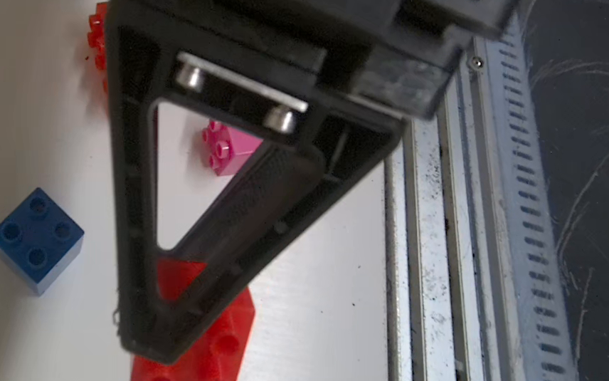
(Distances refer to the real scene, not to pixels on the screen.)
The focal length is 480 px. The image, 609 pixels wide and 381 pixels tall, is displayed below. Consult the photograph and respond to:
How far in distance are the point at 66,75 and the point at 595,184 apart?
401 millimetres

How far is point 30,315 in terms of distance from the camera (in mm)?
220

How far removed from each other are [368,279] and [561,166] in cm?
19.7

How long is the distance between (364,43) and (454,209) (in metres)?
0.292

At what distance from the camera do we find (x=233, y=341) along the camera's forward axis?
0.447ft

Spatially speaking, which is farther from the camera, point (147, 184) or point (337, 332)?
point (337, 332)

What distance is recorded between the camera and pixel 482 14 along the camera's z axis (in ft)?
0.300

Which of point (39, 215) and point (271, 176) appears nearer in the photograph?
point (271, 176)

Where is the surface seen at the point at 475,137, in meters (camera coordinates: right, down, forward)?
(0.119, -0.038, 0.400)

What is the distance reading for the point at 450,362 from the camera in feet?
1.080

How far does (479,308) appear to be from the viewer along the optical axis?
352 mm

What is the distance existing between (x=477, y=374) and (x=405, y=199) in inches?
4.21

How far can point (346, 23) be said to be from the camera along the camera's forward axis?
8.9 centimetres

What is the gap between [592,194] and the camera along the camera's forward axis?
0.434 metres

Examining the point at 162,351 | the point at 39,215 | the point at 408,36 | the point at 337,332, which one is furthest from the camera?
the point at 337,332

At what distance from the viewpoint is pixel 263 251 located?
0.377ft

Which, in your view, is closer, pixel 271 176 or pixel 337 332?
pixel 271 176

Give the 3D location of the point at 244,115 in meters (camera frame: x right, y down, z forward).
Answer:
(-0.014, -0.016, 0.107)

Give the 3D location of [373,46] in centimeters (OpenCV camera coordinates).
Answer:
(1.2, -2.6, 9.7)

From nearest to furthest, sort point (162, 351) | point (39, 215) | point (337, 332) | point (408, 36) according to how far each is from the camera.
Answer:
point (408, 36)
point (162, 351)
point (39, 215)
point (337, 332)

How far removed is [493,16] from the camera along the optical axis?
0.302ft
